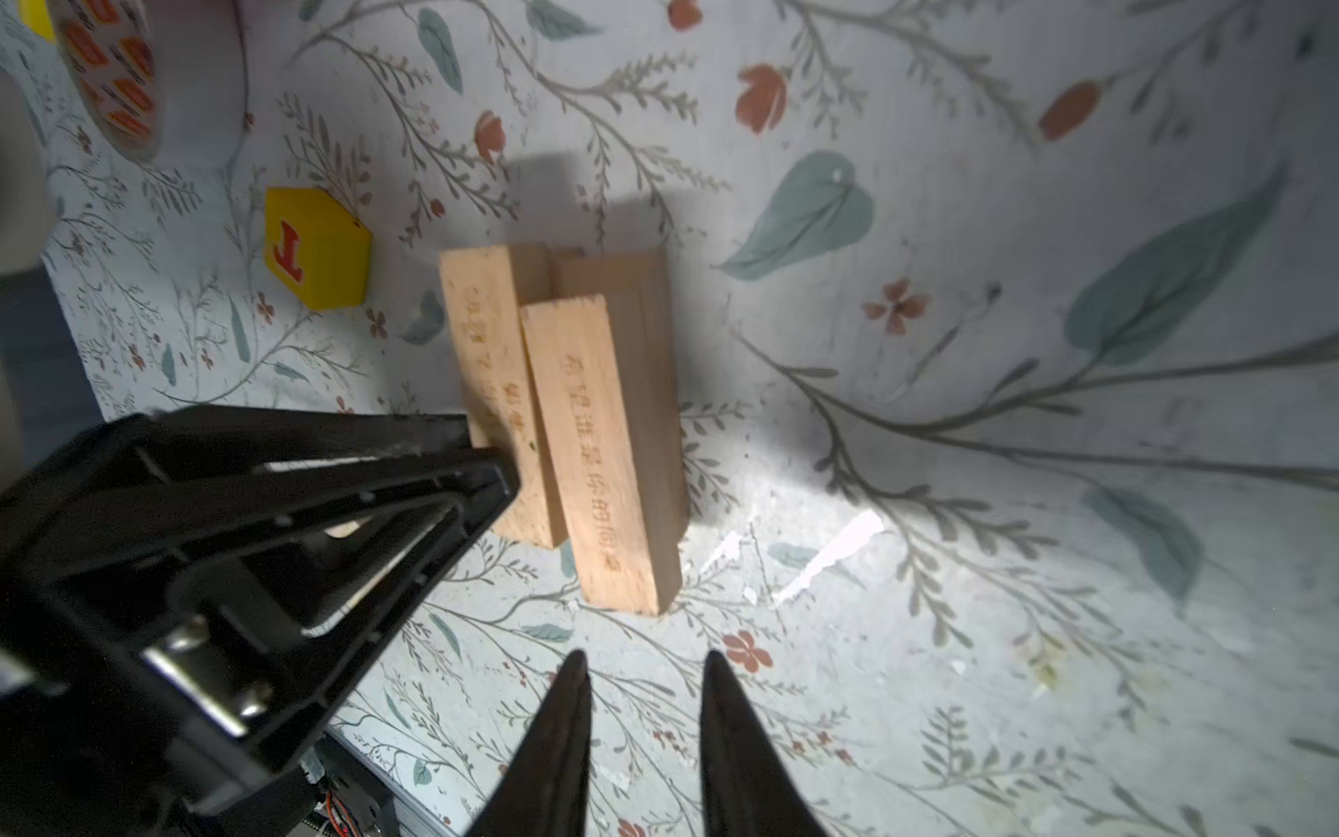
(1) If the image were mirrored left-to-right, which side would the yellow cube at (318, 242) be on relative to the tape roll at (109, 33), left or right?
Solution: left
(2) To find the yellow cube at (318, 242) in a copy of this photo rotated 180 degrees, should you look on the left or right?
Solution: right
(3) Would the yellow cube at (318, 242) have a bigger row number than the tape roll at (109, 33) in an image array where row 0 is the top?
Solution: yes
